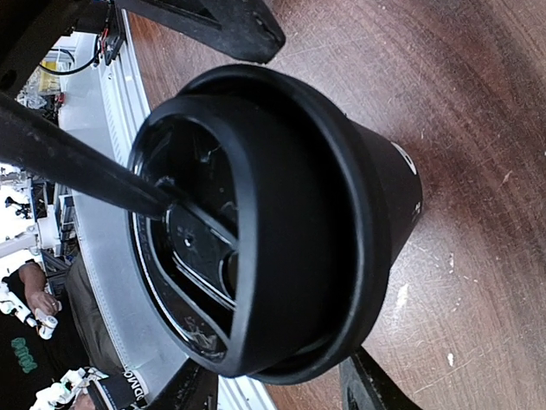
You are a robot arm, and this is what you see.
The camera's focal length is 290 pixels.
Is the separation between the point at (273, 29) and the camera under 12 centimetres? Write 1 for yes and 0 for no. 1
How long would a straight line from the point at (264, 27) to the point at (46, 94) be? 104.0 centimetres
What is the true 3D distance from the point at (38, 108) to the point at (395, 65)? 112.5 centimetres
Which is the closer of the two, the point at (141, 387) or the point at (38, 108)? The point at (141, 387)
Find the real distance, not the image one, between the point at (241, 367) and the point at (273, 29). 7.5 centimetres
What depth would a depth sensor at the camera report for the point at (241, 367)? 4.8 centimetres
Please report the distance between the lens and the point at (46, 94). 71.8 centimetres
Find the distance between the point at (395, 65) and the camera. 13.8 centimetres
